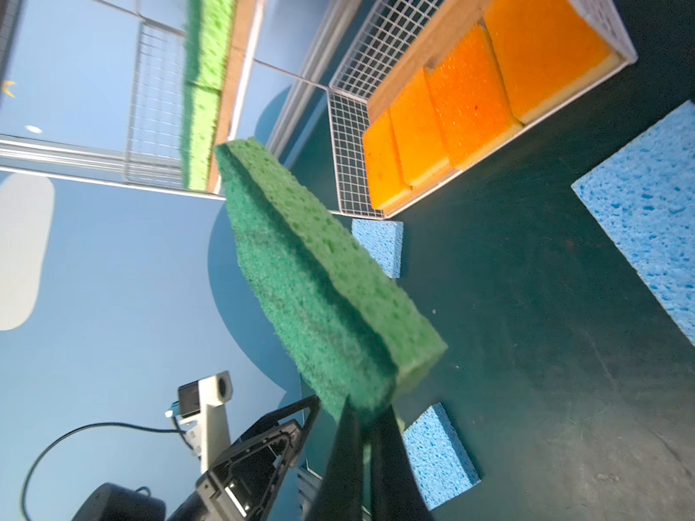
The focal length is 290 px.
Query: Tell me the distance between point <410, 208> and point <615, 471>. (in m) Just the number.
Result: 0.305
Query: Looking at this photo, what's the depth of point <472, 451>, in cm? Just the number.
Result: 31.7
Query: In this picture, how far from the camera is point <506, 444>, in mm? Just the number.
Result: 284
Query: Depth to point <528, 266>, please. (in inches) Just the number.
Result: 10.5
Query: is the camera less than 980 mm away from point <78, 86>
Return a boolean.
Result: True
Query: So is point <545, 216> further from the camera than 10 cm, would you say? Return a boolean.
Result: True
